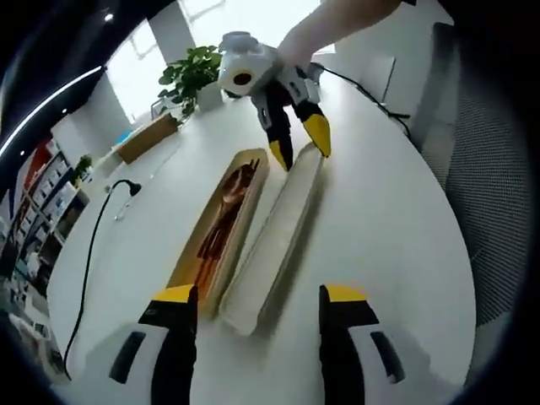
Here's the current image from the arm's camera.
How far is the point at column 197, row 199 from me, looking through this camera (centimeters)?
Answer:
26 cm
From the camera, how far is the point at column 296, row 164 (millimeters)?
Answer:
213 mm
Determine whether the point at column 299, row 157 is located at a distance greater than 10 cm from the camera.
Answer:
yes
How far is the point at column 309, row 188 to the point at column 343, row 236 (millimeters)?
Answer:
59 mm
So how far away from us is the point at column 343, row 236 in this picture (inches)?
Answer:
6 in
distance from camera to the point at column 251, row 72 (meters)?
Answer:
0.17 m
